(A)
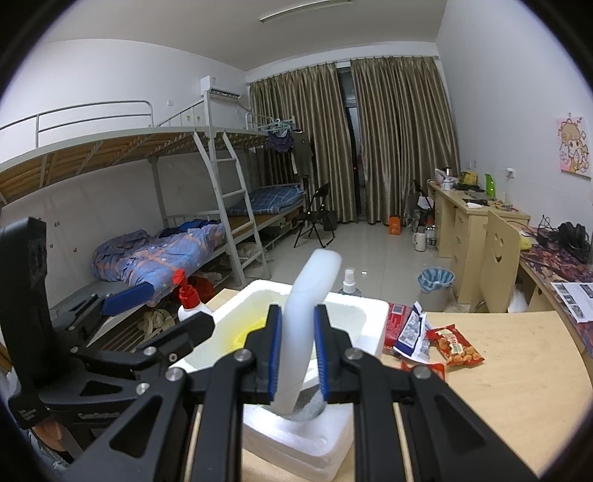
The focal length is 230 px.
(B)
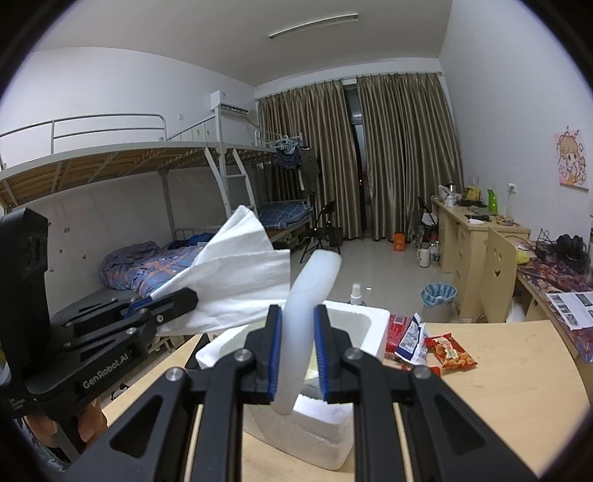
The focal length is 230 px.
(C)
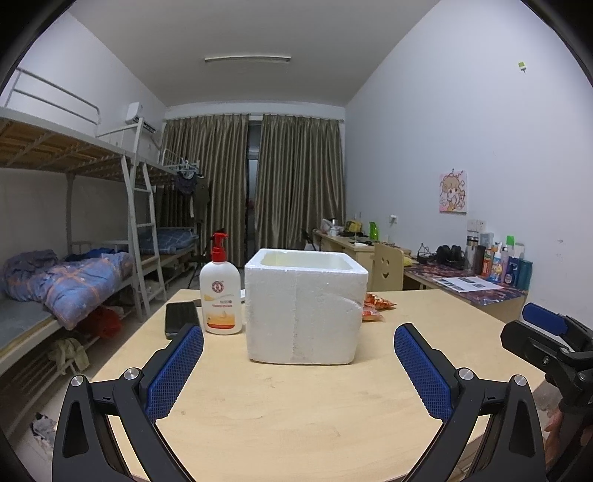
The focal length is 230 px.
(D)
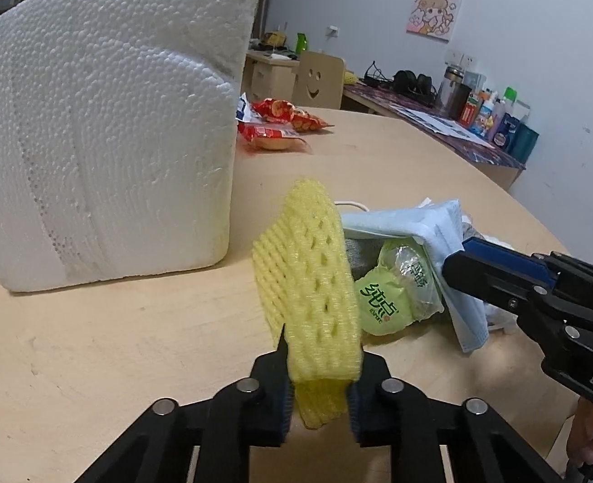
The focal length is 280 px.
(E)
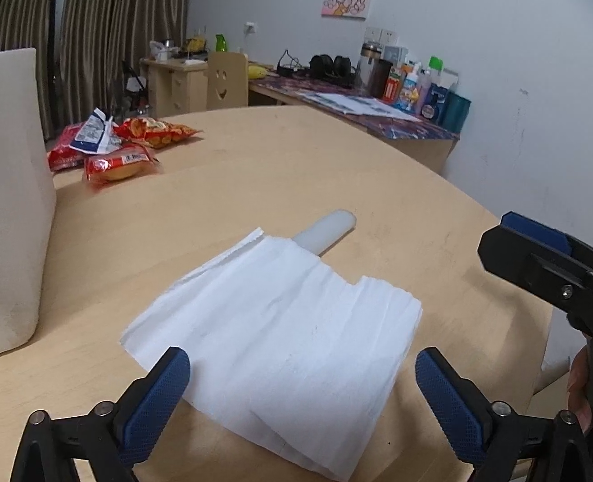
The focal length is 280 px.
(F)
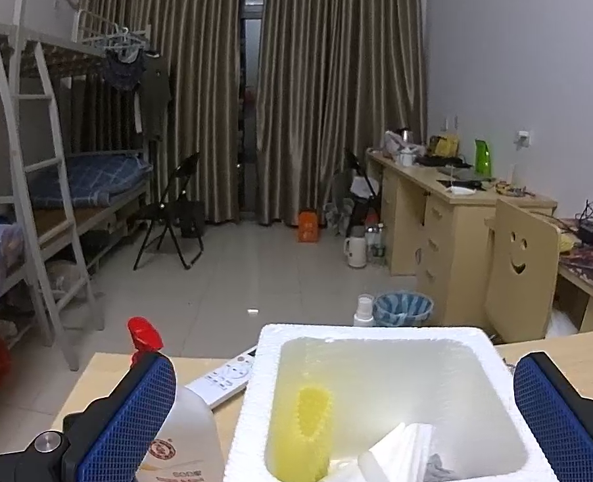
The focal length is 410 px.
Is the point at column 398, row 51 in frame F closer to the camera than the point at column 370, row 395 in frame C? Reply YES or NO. NO
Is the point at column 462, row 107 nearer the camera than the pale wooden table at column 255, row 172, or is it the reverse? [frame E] pale wooden table at column 255, row 172
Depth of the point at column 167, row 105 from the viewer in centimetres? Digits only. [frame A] 206
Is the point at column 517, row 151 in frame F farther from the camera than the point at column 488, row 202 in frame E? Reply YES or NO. YES
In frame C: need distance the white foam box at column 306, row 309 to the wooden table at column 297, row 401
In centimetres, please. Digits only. 13
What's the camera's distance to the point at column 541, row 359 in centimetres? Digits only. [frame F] 9
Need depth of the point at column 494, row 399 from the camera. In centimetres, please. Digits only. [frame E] 12
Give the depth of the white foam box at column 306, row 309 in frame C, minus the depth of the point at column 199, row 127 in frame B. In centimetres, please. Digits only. -225
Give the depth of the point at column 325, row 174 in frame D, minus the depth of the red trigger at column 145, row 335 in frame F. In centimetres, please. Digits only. 5
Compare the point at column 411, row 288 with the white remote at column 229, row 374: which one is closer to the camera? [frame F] white remote at column 229, row 374
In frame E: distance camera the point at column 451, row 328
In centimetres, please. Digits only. 16
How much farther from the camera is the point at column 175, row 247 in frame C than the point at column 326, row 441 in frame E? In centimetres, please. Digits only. 267
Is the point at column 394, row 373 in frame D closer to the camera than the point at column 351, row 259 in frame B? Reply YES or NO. YES
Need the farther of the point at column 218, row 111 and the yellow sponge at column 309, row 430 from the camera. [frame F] point at column 218, row 111
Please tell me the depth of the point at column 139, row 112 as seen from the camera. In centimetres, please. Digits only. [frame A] 172
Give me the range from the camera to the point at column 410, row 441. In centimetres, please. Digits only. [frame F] 29
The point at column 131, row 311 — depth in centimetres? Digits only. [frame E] 14
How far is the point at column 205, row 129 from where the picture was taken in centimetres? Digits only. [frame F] 346
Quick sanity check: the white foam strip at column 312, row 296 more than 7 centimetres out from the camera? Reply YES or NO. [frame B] YES
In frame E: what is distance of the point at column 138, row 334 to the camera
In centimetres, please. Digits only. 12
